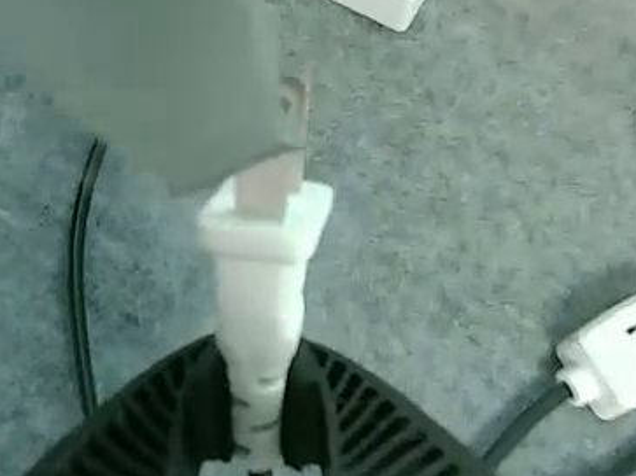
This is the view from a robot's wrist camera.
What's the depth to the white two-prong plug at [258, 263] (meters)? 0.110m
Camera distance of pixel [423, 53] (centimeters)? 29.9cm
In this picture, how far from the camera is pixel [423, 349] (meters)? 0.245m
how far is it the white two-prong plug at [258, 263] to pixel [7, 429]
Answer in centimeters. 12.9cm
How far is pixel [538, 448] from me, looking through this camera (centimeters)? 24.1cm
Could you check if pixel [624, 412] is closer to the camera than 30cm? Yes
